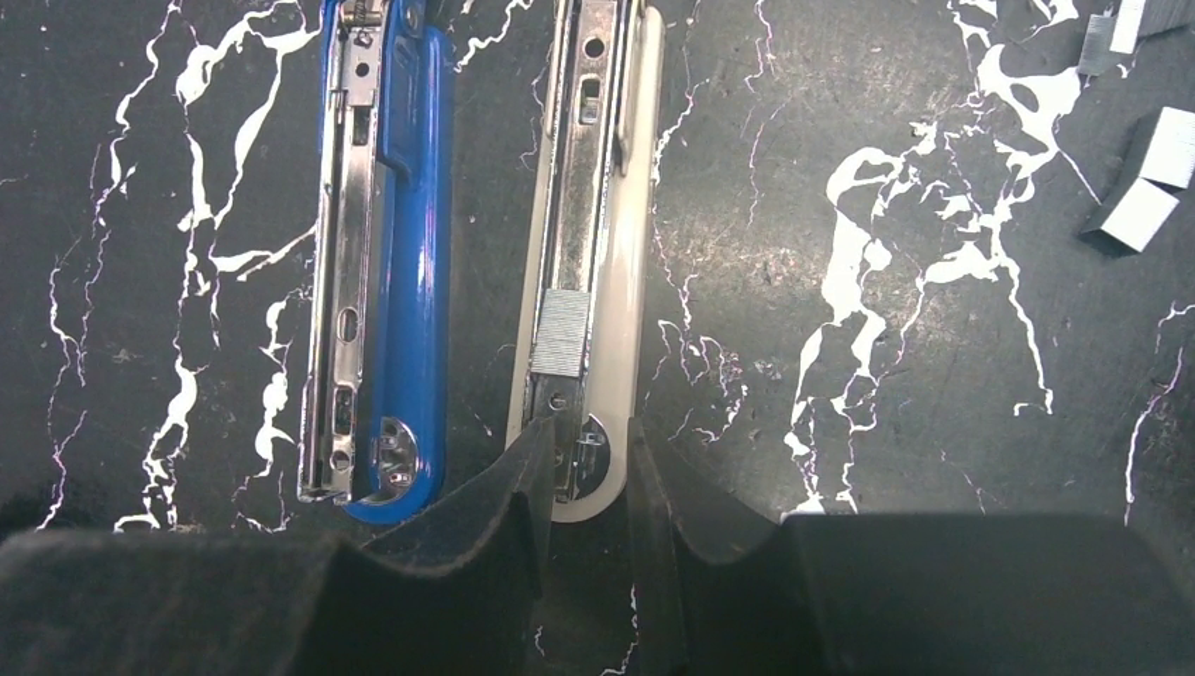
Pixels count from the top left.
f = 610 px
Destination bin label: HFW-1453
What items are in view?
Two open staplers, staple strips, gripper fingers

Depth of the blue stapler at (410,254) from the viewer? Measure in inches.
About 7.1 in from the camera.

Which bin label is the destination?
The destination bin label is HFW-1453.

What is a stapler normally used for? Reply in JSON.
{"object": "stapler", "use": "fastening sheets of paper together"}

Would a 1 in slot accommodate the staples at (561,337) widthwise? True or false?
true

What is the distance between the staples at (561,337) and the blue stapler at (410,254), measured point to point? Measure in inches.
Best guess: 2.2 in.

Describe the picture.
A dark gripper is over a black marbled surface holding two open staplers, one blue and one cream, with strips of staples off to the right.

